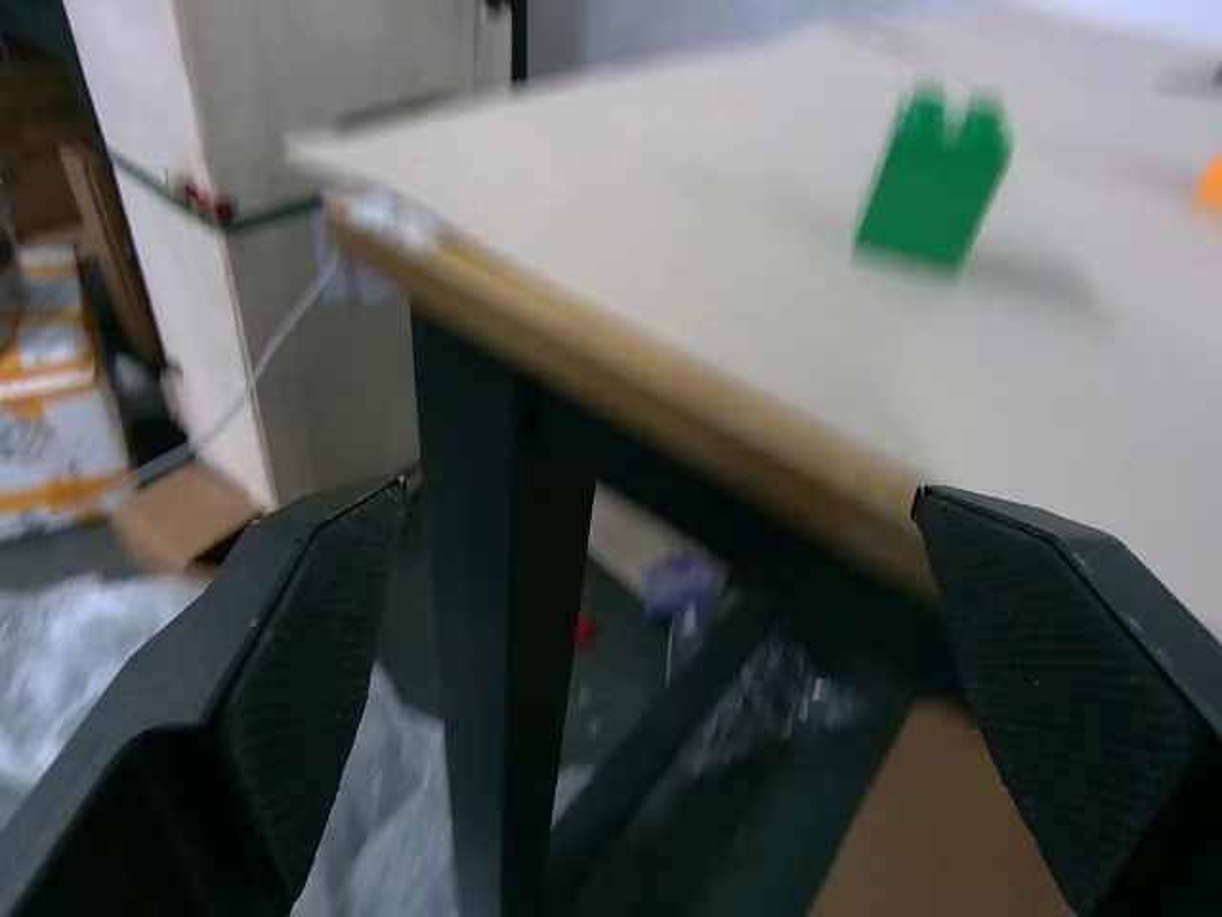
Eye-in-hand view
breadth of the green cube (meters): 0.03
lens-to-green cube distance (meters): 0.22
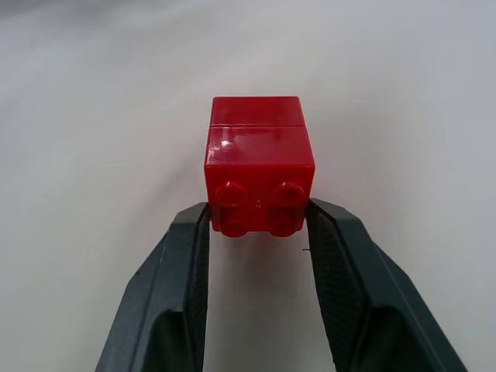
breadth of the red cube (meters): 0.03
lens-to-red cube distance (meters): 0.09
